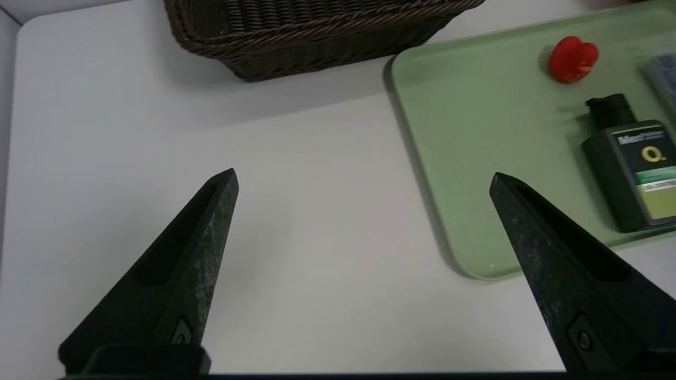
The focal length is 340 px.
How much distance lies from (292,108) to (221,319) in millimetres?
229

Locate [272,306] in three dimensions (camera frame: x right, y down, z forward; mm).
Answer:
(-60, 106, 315)

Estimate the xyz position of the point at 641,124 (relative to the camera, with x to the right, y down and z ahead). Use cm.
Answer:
(29.8, -6.6, 32.9)

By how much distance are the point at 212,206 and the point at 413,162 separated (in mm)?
287

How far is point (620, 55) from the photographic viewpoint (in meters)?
0.40

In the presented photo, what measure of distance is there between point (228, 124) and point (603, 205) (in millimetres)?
401

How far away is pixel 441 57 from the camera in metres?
0.40

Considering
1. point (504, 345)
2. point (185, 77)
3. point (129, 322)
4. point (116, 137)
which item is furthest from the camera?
point (185, 77)

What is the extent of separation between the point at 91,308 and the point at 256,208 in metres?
0.18

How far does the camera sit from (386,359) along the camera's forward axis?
30.0cm

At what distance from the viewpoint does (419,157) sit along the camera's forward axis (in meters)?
0.36

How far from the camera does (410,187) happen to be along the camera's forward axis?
351mm

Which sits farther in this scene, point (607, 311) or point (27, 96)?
point (27, 96)

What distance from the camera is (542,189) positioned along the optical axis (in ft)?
1.14

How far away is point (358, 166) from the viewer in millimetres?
359

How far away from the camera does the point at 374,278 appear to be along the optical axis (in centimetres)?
32.2

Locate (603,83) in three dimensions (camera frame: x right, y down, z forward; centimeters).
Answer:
(30.8, -12.5, 38.8)

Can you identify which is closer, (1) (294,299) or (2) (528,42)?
(1) (294,299)

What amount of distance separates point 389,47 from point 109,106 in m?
0.32

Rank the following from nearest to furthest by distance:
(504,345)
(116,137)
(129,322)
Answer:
(129,322), (504,345), (116,137)

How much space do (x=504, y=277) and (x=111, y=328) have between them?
0.32 m

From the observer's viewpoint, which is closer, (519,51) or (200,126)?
(200,126)

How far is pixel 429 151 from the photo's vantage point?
1.188 feet
